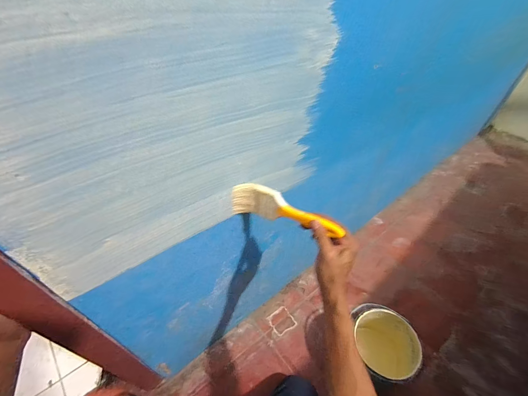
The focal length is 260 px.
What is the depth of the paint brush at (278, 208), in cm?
45.8
